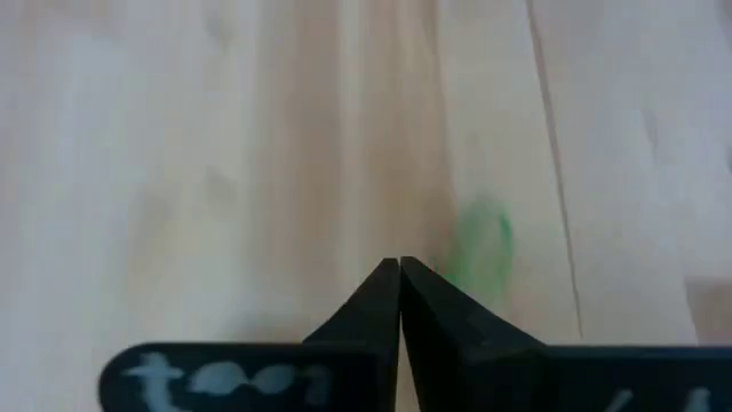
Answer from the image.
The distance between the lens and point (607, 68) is 0.164 meters.
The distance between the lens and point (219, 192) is 0.146 meters.
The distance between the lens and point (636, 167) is 0.152 meters.
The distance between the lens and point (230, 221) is 0.143 meters.
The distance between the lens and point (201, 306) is 0.135 meters.
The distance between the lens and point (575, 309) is 0.136 meters.
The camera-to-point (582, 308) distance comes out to 0.137 meters.
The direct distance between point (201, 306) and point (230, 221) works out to 0.033 meters.
